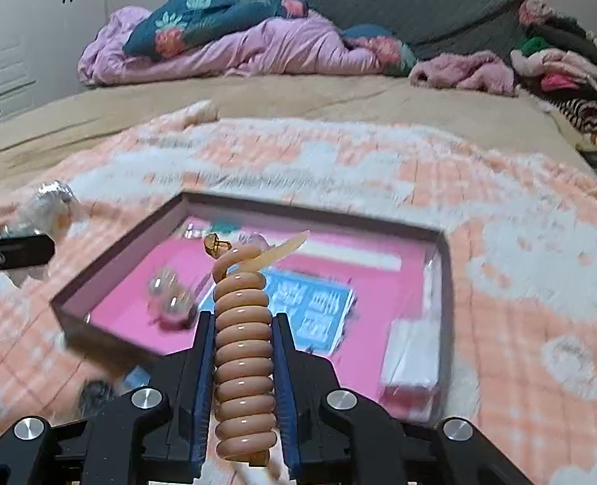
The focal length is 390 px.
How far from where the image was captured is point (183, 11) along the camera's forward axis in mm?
1355

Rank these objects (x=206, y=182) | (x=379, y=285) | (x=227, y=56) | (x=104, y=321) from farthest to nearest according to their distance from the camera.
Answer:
(x=227, y=56)
(x=206, y=182)
(x=379, y=285)
(x=104, y=321)

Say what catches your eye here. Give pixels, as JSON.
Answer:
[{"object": "peach spiral hair tie", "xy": [244, 356]}]

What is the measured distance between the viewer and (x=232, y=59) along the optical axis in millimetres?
1444

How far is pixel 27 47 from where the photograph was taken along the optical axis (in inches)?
71.18

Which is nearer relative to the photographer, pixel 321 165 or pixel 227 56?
pixel 321 165

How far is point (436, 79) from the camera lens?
4.115ft

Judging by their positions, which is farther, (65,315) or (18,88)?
(18,88)

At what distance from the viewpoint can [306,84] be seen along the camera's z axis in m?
1.249

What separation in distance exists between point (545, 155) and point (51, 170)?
103.9cm

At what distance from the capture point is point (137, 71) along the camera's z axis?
1.443 metres

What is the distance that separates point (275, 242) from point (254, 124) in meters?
0.481

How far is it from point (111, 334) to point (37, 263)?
88 mm

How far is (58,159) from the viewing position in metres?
0.689

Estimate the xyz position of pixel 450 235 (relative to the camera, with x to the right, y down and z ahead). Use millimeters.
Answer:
(182, -7, 436)

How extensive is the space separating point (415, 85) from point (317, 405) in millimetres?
1417

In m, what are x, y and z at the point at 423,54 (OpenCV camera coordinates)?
(0.673, -0.944, 1.738)

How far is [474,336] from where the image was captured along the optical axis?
0.297m
